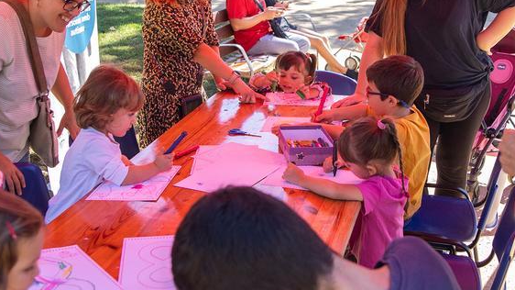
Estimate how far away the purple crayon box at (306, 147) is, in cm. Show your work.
Edge pixels: (279, 145), (334, 145)
Physical size ≈ 22.8 cm
Size in pixels = 334 − 279 = 55 px
Focal length ≈ 710 px
Distance from the camera = focal length × physical size ÷ size in pixels = 710 × 22.8 ÷ 55 = 294.3 cm
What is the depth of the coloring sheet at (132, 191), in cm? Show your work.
Edge pixels: (86, 199), (174, 176)
Physical size ≈ 33.8 cm
Size in pixels = √((174 − 86)² + (199 − 176)²) = 91 px
Distance from the camera = focal length × physical size ÷ size in pixels = 710 × 33.8 ÷ 91 = 263.7 cm
